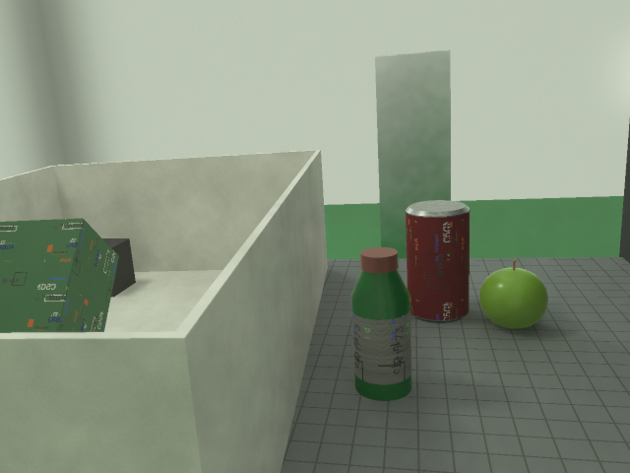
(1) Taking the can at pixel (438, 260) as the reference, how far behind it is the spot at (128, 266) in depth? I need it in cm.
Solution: 18 centimeters
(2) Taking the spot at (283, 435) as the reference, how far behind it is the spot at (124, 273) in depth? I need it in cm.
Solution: 36 centimeters
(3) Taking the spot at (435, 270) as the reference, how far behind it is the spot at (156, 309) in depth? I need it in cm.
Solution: 9 centimeters
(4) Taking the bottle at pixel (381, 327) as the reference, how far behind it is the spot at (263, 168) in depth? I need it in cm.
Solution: 33 centimeters
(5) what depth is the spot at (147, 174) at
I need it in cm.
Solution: 81 centimeters
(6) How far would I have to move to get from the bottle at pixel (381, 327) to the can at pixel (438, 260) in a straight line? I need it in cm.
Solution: 17 centimeters
